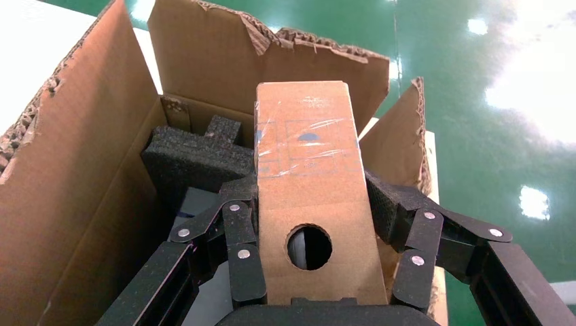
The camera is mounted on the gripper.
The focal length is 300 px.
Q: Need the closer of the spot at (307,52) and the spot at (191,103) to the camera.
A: The spot at (307,52).
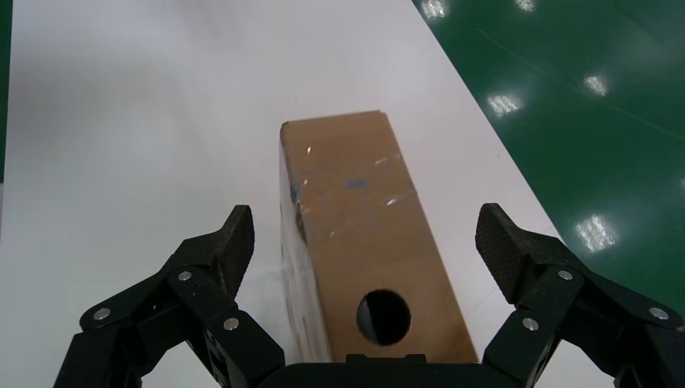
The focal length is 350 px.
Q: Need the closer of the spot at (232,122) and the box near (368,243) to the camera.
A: The box near (368,243).
